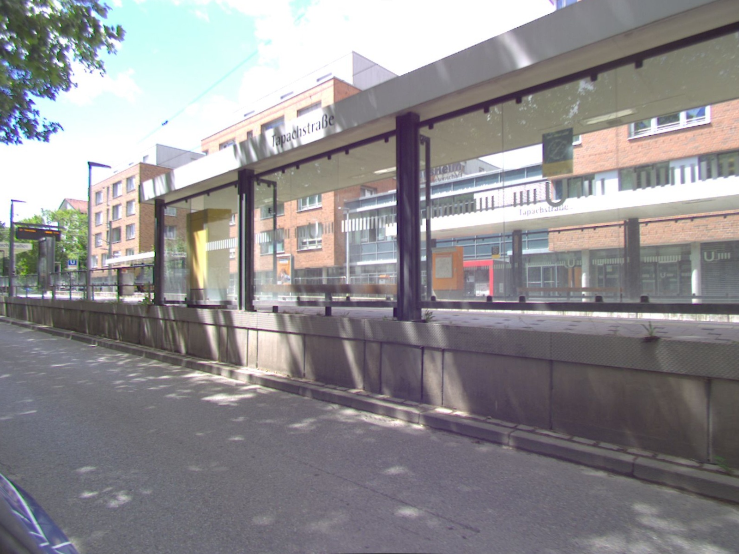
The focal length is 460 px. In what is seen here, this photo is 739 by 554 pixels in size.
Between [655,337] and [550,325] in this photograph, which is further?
[550,325]

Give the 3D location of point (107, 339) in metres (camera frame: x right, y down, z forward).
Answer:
(-6.63, 1.53, 12.00)

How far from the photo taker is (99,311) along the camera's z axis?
12427 mm

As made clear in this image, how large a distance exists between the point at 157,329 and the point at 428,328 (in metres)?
7.16

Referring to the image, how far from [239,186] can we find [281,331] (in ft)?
11.5

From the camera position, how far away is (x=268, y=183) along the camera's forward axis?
8202 millimetres

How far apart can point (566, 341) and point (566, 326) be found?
36.8 inches

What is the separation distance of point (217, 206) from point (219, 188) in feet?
9.55

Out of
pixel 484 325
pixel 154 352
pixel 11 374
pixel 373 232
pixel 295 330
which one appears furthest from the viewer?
pixel 154 352

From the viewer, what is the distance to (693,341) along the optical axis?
3.35 m

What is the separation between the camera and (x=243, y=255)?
7.78 m

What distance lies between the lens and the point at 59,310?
49.8 feet

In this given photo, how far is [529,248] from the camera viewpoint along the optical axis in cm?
443

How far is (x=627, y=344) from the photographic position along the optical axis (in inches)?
144

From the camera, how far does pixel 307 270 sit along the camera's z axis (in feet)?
22.3

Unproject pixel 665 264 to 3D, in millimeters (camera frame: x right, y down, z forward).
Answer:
(2385, -98, 3609)

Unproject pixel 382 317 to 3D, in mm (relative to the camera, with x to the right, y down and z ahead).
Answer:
(187, 546, 6444)

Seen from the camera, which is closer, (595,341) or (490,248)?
(595,341)

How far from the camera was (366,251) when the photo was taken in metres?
30.0

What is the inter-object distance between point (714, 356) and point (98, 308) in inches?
530

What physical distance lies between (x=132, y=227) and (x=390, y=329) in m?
58.2

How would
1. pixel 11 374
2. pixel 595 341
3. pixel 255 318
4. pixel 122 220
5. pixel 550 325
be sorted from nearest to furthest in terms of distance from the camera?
pixel 595 341 → pixel 550 325 → pixel 255 318 → pixel 11 374 → pixel 122 220

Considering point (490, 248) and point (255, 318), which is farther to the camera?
point (255, 318)
